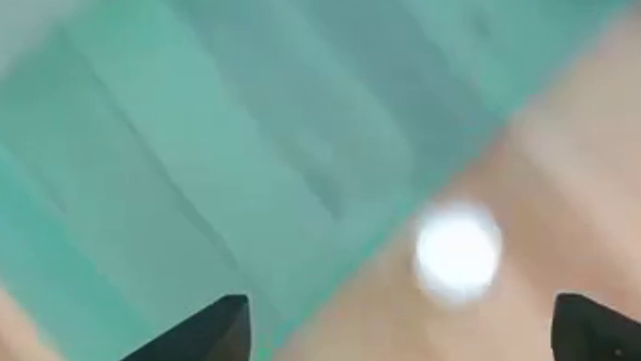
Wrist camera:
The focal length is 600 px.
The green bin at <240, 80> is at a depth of eleven inches.
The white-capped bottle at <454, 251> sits ten inches from the camera.
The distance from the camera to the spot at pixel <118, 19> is eleven inches.
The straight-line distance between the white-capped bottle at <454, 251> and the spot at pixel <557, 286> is two inches.
